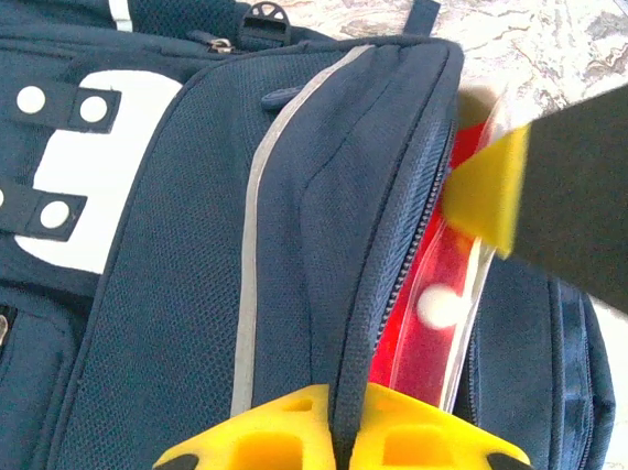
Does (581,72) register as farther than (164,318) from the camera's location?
Yes

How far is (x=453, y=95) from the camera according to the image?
0.098 metres

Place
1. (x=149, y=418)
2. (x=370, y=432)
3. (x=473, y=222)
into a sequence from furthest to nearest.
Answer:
(x=149, y=418) > (x=473, y=222) > (x=370, y=432)

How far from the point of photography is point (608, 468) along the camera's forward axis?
288 mm

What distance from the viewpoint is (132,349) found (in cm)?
16.0

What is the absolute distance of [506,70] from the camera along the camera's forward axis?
38.3cm

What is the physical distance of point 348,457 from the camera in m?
0.064

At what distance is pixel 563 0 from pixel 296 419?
50.2 cm

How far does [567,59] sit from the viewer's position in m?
0.398

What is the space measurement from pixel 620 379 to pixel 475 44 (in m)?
0.302

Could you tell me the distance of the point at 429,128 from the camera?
0.301 feet

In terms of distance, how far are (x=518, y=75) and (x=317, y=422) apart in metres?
0.402

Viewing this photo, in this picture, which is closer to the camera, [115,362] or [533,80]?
[115,362]

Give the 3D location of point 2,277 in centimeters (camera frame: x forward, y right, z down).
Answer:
(19.7, -14.1, 1.9)

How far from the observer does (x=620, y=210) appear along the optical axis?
70 millimetres

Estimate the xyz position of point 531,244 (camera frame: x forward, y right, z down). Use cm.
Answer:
(9.0, 4.6, 0.2)
